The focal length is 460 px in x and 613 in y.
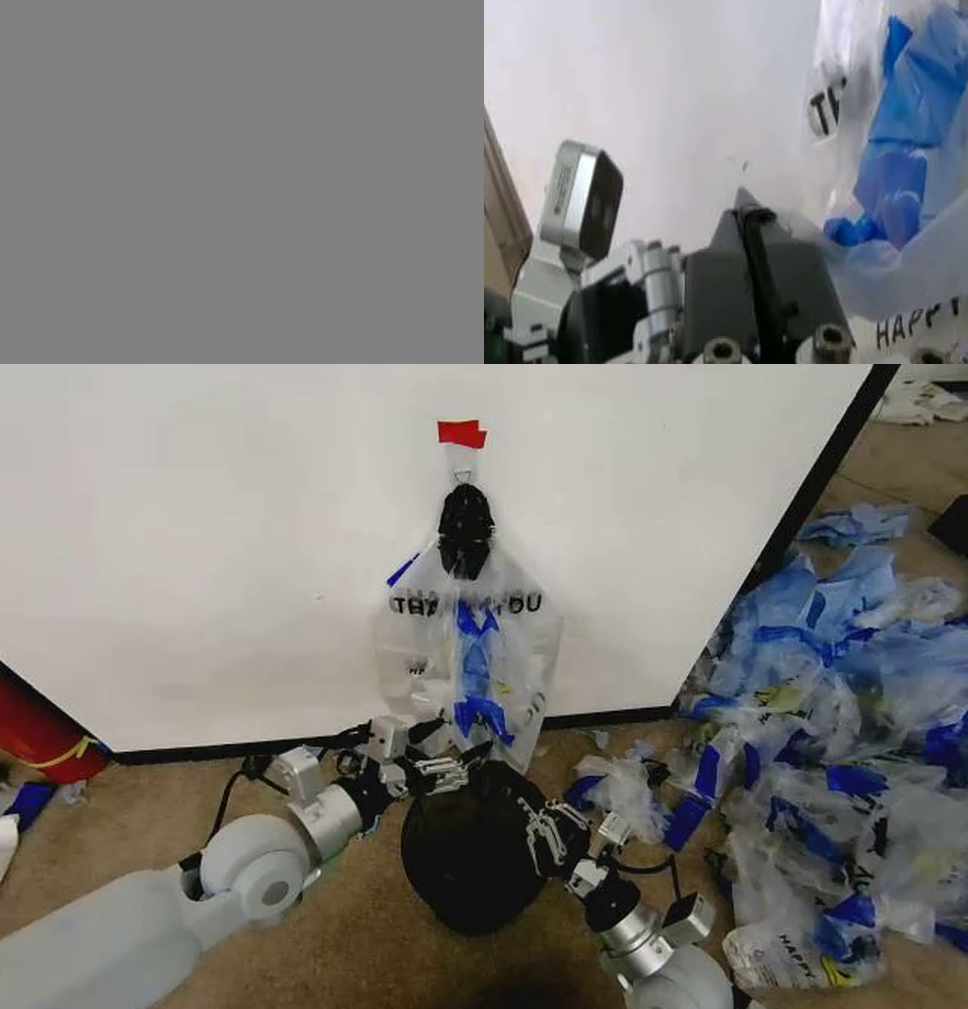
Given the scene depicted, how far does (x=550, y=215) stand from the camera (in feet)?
0.731

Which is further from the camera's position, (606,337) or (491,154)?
(491,154)

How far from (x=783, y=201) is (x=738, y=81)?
0.368 feet

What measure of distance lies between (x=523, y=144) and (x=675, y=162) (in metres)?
0.368

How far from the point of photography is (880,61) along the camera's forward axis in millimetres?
385

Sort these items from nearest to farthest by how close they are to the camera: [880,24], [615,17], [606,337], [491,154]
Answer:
1. [606,337]
2. [880,24]
3. [615,17]
4. [491,154]

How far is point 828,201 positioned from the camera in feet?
1.492

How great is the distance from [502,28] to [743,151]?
48.8 centimetres

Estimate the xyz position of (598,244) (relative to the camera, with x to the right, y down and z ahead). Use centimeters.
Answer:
(-6.8, 2.5, 23.7)

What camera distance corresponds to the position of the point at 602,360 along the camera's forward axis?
0.602ft

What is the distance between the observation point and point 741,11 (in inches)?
19.66

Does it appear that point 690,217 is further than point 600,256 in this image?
Yes

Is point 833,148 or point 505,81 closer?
point 833,148

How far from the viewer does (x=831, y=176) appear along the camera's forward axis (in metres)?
0.445

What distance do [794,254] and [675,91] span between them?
476 mm

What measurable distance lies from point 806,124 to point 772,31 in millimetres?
82

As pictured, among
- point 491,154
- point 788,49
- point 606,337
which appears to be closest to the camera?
point 606,337

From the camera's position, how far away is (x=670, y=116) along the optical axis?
1.945ft

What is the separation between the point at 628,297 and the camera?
189 mm

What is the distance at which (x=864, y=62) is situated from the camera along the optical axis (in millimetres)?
396

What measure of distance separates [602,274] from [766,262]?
0.324 feet

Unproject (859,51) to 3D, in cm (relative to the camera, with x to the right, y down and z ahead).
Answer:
(11.2, -8.2, 40.0)

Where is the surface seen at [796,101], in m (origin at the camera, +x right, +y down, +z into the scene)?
(0.072, -0.062, 0.486)
